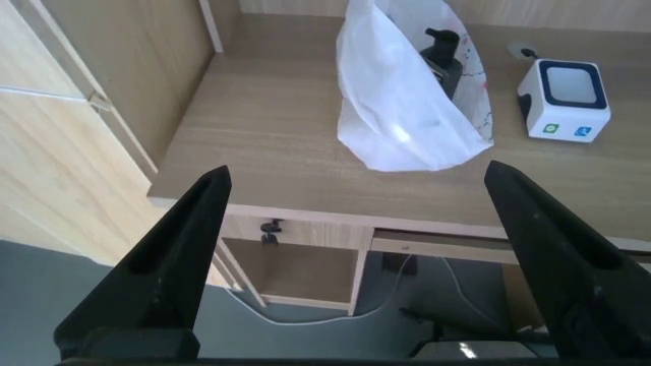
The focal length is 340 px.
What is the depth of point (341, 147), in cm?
49.4
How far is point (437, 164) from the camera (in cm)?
44.1
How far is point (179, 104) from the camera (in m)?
0.563
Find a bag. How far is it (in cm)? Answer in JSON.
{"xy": [405, 130], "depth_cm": 43.1}
